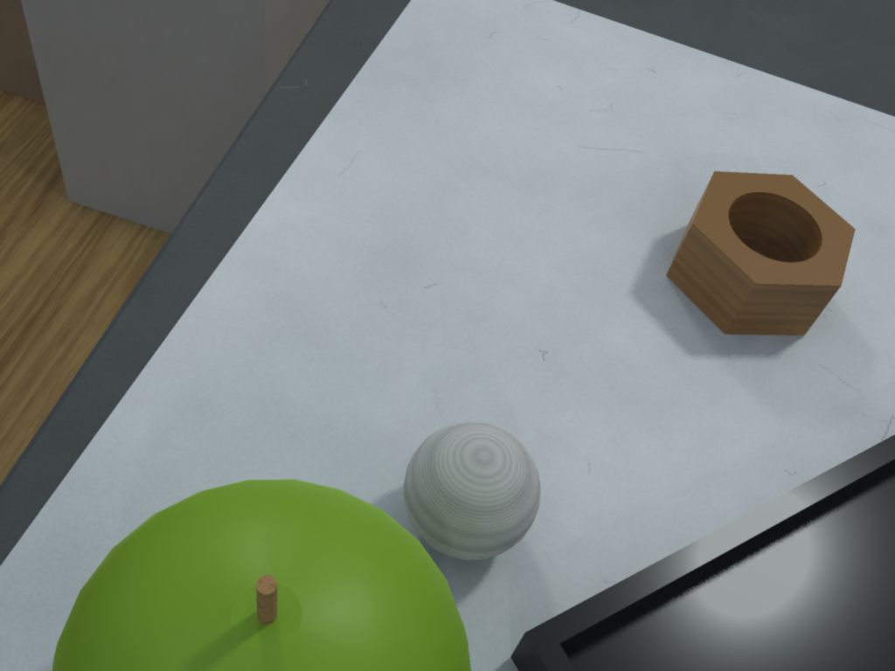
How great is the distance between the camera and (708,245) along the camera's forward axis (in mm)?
233

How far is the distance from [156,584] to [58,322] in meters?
1.30

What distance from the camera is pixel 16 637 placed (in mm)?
171

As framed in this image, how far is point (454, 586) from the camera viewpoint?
0.622 ft

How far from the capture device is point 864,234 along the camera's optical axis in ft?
0.89

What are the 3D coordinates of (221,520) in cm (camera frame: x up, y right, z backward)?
(-2.6, -3.2, -13.3)

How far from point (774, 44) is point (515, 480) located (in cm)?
22.4

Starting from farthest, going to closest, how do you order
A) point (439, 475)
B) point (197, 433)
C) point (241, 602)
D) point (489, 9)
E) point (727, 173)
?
point (489, 9)
point (727, 173)
point (197, 433)
point (439, 475)
point (241, 602)

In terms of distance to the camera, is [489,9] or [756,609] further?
[489,9]

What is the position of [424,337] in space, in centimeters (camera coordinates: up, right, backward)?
(-0.1, -0.6, -22.6)

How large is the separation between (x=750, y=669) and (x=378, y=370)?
0.10 metres

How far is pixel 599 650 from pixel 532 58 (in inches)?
7.47

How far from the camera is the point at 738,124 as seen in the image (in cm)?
29.5

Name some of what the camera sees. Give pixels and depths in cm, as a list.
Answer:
- nut (773,231): 25.4 cm

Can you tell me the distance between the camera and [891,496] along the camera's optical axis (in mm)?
214

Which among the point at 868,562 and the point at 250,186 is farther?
the point at 250,186

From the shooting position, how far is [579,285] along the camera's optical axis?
244 mm

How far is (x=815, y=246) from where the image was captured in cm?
24.1
